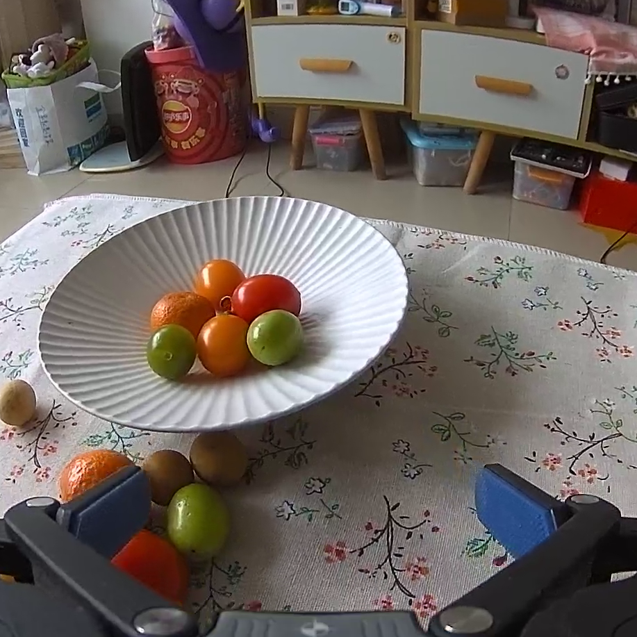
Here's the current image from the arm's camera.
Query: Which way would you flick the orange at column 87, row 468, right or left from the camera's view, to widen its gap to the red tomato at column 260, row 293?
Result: Left
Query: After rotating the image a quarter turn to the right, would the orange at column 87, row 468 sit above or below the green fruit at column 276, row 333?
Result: Above
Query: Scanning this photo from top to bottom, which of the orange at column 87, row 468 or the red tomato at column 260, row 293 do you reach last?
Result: The orange
